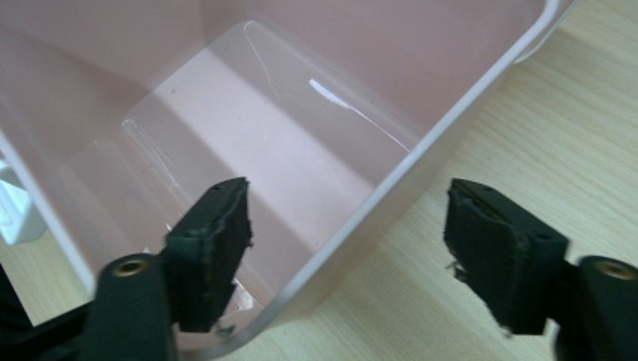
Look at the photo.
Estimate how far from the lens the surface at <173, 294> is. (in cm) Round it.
7
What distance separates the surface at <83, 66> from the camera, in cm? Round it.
21
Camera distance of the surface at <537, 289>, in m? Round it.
0.07
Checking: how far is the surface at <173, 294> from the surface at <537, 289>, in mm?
77
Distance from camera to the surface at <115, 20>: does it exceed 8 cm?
yes
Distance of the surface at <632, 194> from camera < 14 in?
yes
